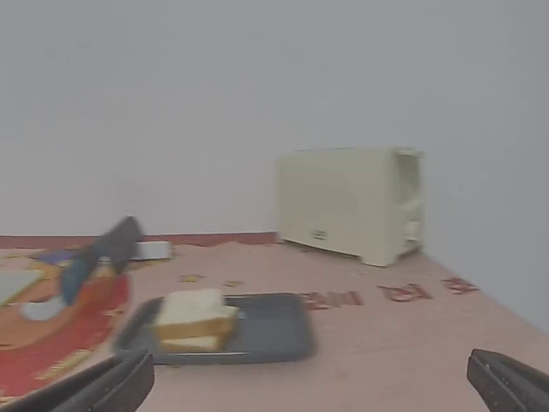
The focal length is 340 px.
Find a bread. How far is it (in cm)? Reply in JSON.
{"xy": [195, 311], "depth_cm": 25.3}
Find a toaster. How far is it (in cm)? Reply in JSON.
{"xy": [350, 201], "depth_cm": 46.3}
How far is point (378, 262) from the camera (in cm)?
45.4
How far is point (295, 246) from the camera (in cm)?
55.4
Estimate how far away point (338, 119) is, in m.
0.674
